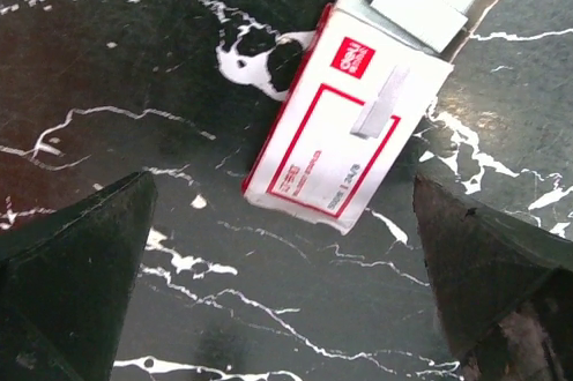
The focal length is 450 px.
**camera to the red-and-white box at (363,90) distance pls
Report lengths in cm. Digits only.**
13.2

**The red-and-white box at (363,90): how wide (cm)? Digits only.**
3.8

